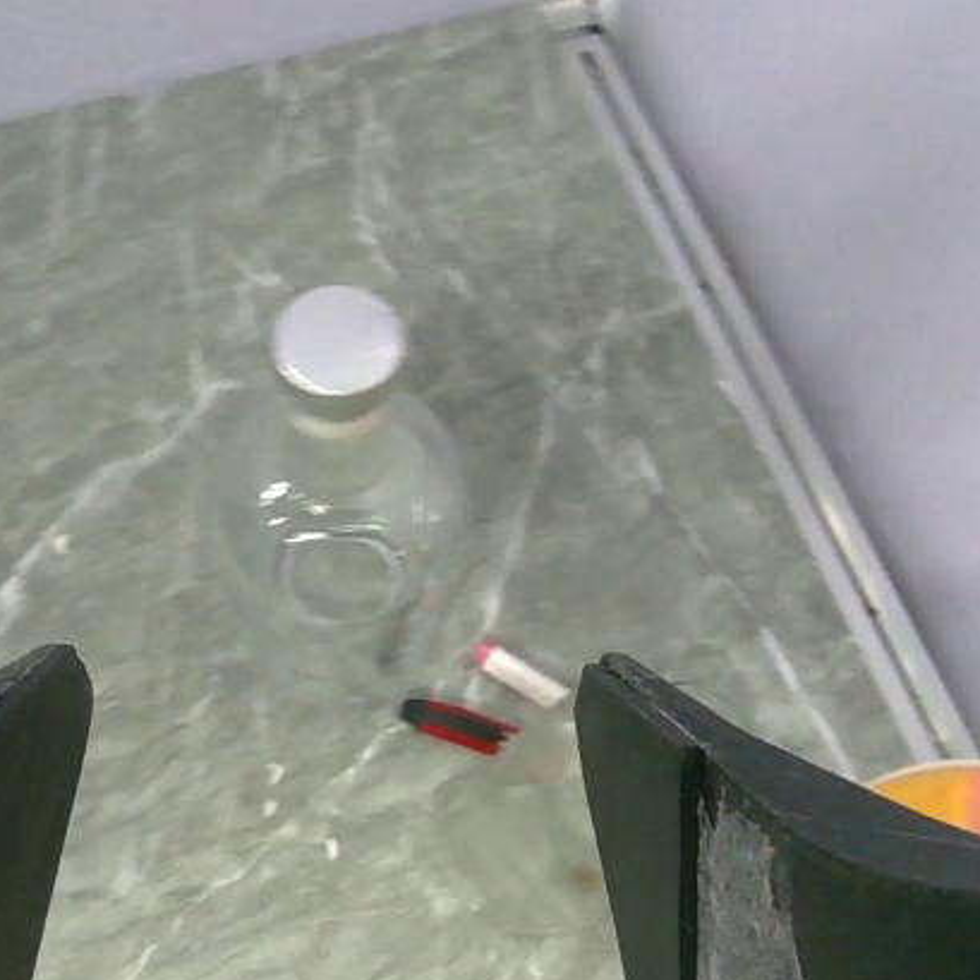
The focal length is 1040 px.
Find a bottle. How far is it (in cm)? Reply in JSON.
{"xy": [334, 499], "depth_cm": 32.3}
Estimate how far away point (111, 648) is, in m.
0.472
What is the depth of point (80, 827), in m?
0.445
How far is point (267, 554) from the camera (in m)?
0.341
